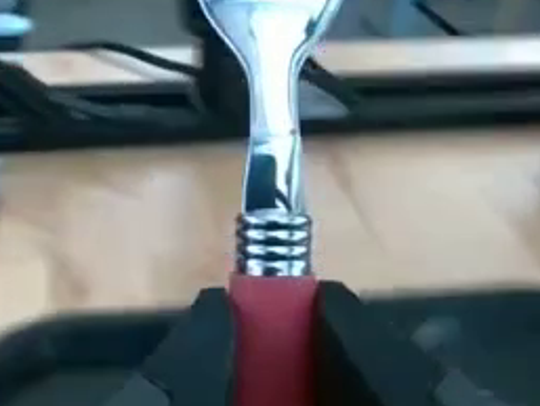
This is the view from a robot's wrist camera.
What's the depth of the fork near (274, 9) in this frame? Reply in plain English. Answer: The fork near (274, 9) sits 9.6 cm from the camera.
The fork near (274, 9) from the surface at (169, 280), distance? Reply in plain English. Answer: The direct distance between the fork near (274, 9) and the surface at (169, 280) works out to 30.6 cm.
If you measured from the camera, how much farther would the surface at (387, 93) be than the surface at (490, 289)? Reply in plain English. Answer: Depth-wise, the surface at (387, 93) exceeds the surface at (490, 289) by 20.3 cm.
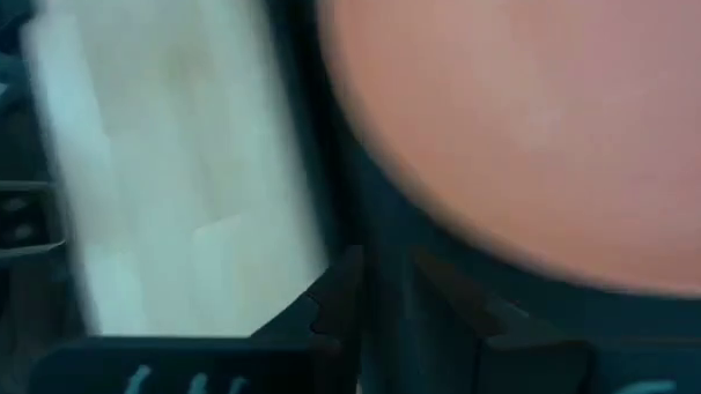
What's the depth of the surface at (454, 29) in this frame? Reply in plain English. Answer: The surface at (454, 29) sits 16.6 cm from the camera.
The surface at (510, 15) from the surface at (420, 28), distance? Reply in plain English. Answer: The direct distance between the surface at (510, 15) and the surface at (420, 28) works out to 4.3 cm.
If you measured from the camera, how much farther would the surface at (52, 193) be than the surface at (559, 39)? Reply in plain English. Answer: Depth-wise, the surface at (52, 193) exceeds the surface at (559, 39) by 9.1 cm.
